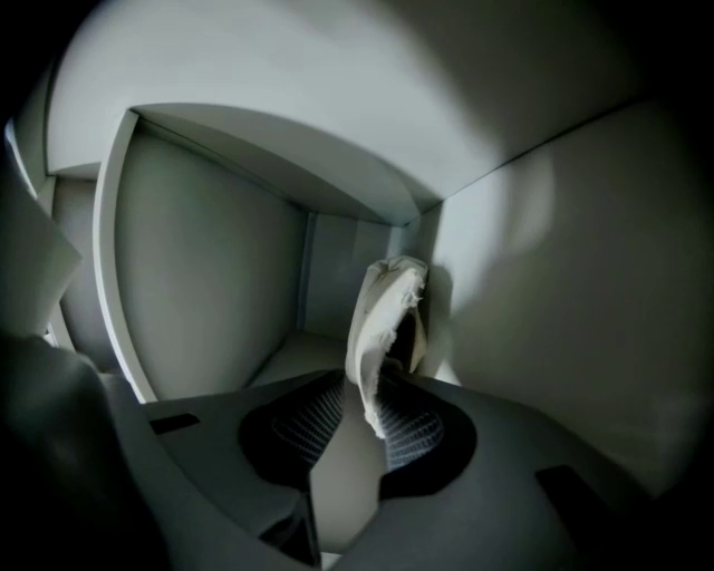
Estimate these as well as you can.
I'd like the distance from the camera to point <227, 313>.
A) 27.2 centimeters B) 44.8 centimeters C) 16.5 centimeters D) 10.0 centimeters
C
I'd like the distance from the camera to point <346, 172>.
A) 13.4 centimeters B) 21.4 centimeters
A
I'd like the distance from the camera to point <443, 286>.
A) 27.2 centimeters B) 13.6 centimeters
B
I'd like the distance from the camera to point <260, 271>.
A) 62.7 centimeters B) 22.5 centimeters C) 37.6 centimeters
B
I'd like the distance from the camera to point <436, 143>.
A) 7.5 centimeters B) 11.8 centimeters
A
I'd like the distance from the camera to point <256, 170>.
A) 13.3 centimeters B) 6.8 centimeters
A
